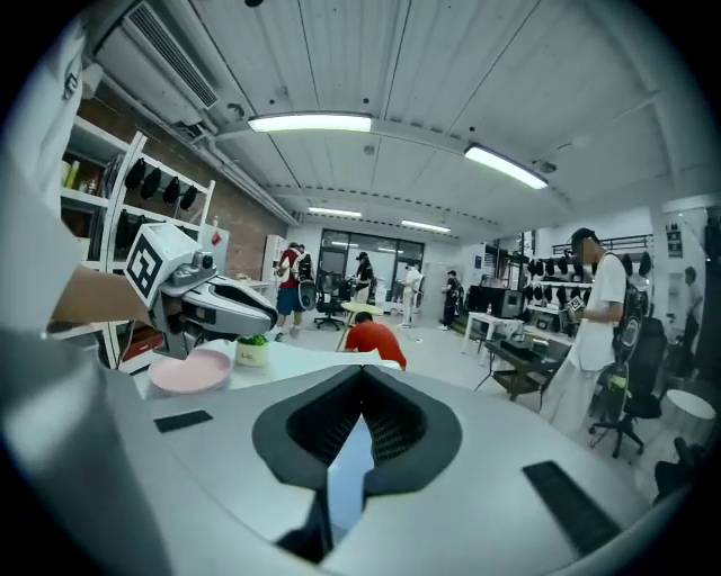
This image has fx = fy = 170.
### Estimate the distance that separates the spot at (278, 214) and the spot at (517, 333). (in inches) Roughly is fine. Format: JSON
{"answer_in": 231}

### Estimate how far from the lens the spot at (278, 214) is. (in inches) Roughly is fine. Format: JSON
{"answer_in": 164}

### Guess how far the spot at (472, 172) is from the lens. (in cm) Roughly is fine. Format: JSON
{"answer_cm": 202}

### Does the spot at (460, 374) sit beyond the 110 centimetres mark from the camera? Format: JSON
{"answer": true}

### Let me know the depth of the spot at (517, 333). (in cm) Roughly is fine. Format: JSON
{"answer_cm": 222}

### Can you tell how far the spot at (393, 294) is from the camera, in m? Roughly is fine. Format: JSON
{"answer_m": 4.87}

